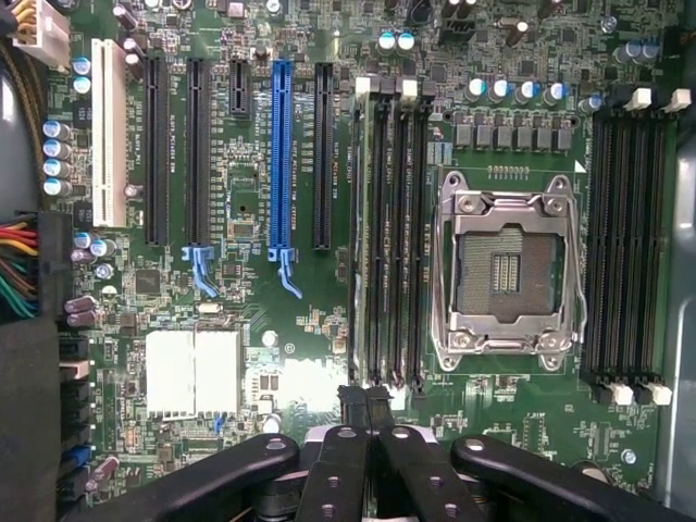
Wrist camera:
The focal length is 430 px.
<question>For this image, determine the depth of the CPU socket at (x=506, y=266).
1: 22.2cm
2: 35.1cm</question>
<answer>1</answer>
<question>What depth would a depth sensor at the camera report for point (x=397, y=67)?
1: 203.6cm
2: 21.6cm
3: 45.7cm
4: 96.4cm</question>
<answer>2</answer>
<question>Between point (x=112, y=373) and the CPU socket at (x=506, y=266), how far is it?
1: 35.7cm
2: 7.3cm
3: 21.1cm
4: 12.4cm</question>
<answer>3</answer>
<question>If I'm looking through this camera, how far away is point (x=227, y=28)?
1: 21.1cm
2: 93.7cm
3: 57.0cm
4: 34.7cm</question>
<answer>1</answer>
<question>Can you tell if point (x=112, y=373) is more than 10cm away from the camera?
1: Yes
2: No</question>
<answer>1</answer>
